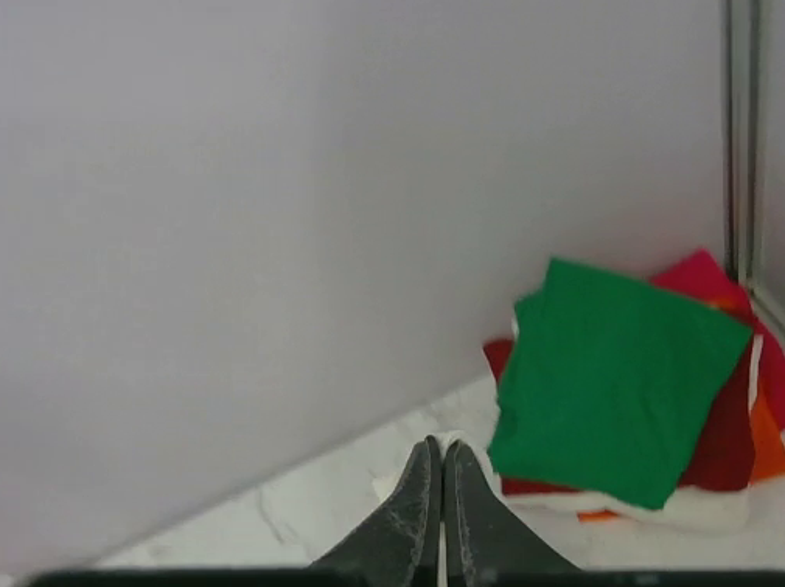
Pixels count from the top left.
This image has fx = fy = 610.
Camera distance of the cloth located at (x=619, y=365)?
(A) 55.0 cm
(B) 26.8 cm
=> A
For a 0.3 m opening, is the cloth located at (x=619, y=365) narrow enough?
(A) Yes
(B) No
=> A
